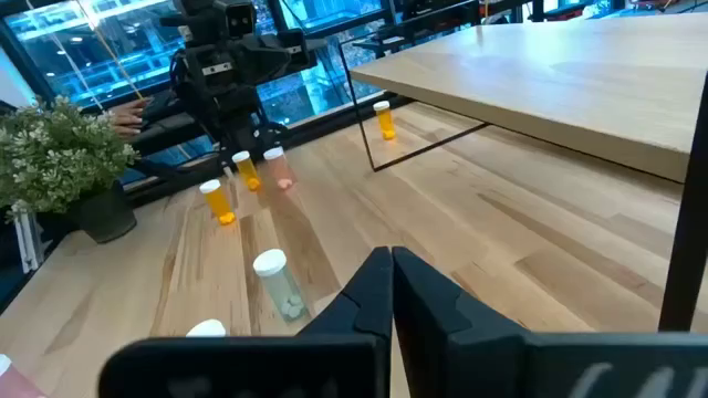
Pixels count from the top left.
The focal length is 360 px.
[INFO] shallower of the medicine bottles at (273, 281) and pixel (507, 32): The medicine bottles at (273, 281).
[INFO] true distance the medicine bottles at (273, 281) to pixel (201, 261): 19 centimeters.
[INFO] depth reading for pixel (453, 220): 38 centimeters.
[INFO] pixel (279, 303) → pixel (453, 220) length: 19 centimeters.
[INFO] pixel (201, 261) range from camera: 43 centimeters.
